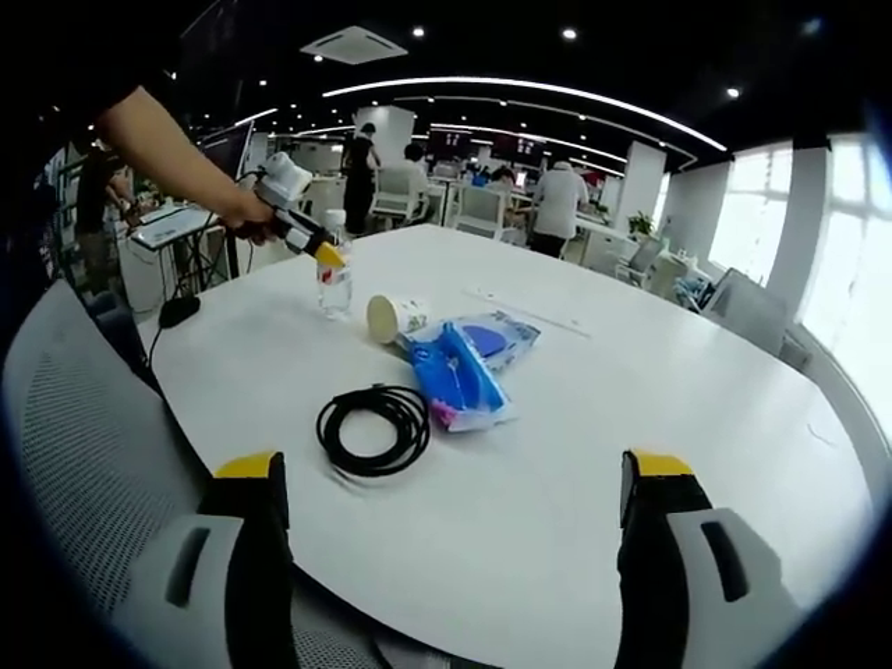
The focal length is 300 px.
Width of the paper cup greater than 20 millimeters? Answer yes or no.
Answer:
Yes
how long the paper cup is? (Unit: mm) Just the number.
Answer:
93
